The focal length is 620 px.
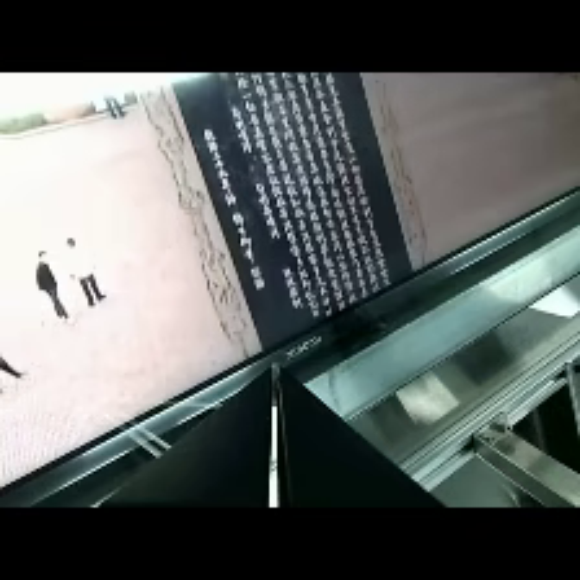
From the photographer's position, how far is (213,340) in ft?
1.176

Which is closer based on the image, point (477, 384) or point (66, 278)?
point (66, 278)

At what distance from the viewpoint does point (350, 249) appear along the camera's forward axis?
405mm

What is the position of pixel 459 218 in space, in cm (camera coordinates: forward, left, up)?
(45.6, -13.9, 6.0)

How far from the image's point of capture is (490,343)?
482 mm

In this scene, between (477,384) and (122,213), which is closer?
(122,213)

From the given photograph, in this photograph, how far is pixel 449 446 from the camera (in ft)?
1.522

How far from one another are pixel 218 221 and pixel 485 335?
242 millimetres

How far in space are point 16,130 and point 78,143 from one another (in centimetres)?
2.9

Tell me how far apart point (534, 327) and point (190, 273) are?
1.011 ft

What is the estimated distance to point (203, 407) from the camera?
0.357 m

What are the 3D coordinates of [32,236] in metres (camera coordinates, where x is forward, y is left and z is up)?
(0.303, 0.116, 0.031)

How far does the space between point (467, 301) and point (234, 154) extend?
216 mm

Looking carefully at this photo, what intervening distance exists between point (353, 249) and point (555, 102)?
23.7cm

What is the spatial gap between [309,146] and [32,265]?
178mm

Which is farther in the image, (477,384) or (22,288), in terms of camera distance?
(477,384)

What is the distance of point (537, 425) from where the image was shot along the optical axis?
521 mm

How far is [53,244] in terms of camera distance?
30.8cm

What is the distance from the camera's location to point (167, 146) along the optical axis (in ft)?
1.097

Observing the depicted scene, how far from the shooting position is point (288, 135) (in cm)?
37.3

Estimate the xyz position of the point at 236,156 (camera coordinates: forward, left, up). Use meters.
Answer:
(0.356, 0.019, 0.082)
